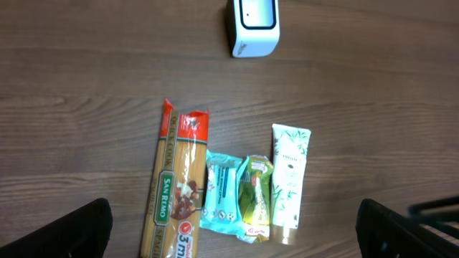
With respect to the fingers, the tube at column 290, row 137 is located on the right.
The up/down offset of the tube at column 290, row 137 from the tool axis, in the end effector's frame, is 0.137 m down.
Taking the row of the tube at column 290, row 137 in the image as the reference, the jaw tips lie below it.
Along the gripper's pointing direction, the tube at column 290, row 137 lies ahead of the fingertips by 0.322 m.
